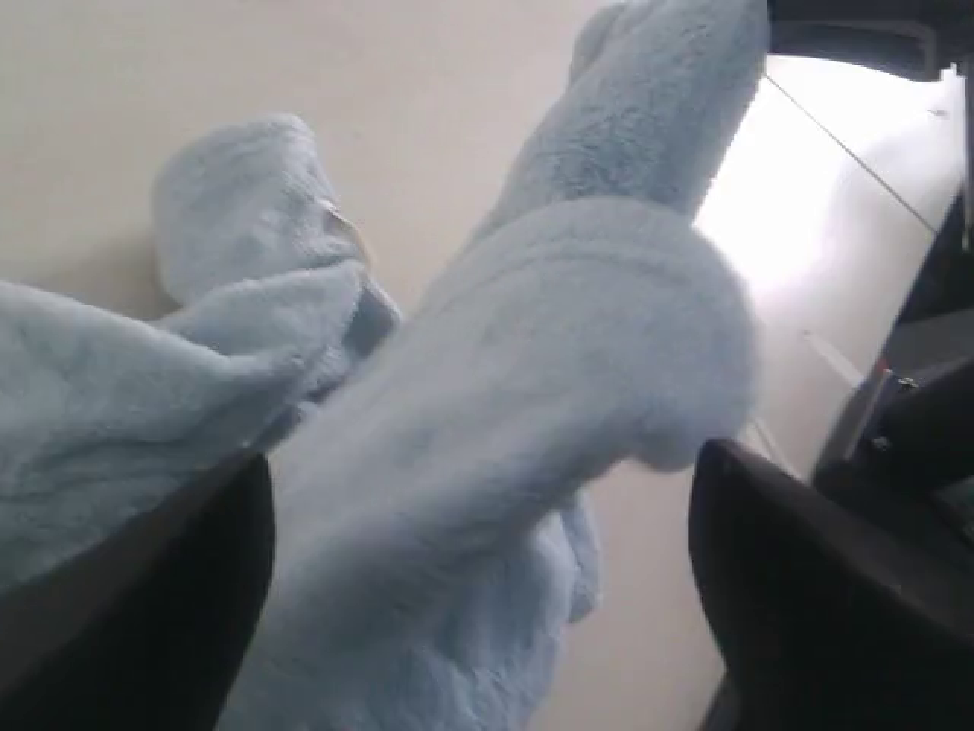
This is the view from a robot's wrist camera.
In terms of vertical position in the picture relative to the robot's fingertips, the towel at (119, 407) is further up.
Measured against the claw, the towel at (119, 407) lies left.
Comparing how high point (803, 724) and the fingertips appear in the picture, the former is lower.
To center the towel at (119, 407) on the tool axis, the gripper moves 115 mm left and 33 mm down.
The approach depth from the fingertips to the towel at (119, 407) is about 111 mm.
